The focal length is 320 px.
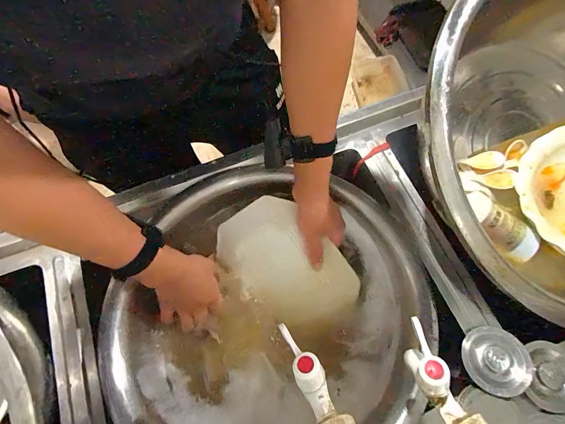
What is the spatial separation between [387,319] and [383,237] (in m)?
0.13

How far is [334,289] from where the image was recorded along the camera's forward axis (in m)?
0.53

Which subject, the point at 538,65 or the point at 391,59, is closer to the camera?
the point at 538,65

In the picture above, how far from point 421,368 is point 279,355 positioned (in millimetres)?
282

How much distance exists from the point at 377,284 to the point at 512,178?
32.2 cm

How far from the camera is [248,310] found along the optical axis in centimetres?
53.8

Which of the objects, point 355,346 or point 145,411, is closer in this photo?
point 145,411

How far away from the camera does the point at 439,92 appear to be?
1.314ft

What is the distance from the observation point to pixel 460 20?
411 mm

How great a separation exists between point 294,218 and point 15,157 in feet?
1.15

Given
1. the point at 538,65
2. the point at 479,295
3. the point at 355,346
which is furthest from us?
the point at 538,65

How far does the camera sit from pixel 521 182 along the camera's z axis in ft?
1.85

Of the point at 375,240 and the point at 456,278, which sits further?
the point at 375,240

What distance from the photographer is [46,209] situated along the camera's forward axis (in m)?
0.33

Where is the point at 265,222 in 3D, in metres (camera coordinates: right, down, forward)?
(-0.027, 0.017, 0.534)

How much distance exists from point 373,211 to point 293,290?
18.8 cm

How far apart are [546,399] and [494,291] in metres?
0.14

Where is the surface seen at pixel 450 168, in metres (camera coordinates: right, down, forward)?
(0.215, -0.056, 0.406)

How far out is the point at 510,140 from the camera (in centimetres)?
59.9

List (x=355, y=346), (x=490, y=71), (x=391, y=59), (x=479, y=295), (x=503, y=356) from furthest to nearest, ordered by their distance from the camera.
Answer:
(x=391, y=59)
(x=490, y=71)
(x=355, y=346)
(x=479, y=295)
(x=503, y=356)

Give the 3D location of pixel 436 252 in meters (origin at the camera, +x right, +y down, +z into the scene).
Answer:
(0.244, 0.064, 0.506)

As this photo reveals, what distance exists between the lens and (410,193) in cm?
54.3

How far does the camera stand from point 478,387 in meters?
0.42
